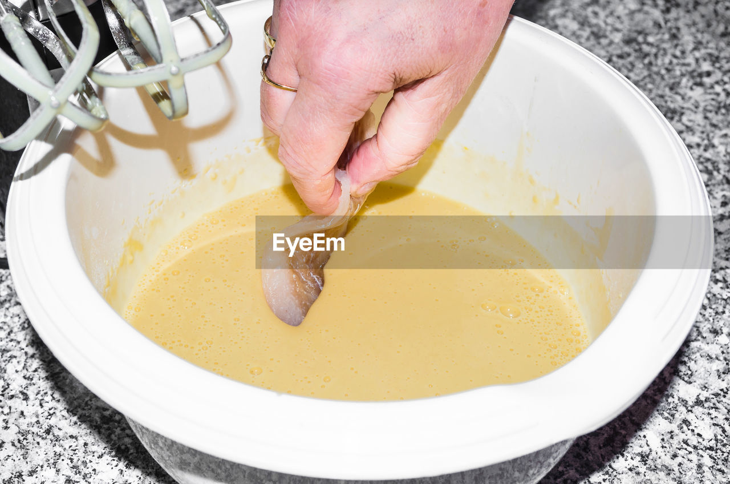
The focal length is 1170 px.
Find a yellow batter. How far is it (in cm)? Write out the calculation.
Position in the image: (353, 311)
Endpoints: (134, 293), (587, 337)
Apparent span = sqrt((587 - 134)**2 + (337 - 293)**2) = 455 px
True span ~ 18.3 cm
Depth = focal length * true span / apparent span = 1170 * 18.3 / 455 = 47.1 cm
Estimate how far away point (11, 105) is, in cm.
46.2
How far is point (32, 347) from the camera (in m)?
0.478
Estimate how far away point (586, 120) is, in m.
0.456
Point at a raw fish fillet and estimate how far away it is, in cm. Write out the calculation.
Position in the image: (309, 265)
Endpoints: (276, 314), (374, 117)
Apparent span = sqrt((374 - 276)**2 + (314 - 117)**2) = 220 px
True span ~ 8.9 cm
Depth = focal length * true span / apparent span = 1170 * 8.9 / 220 = 47.3 cm
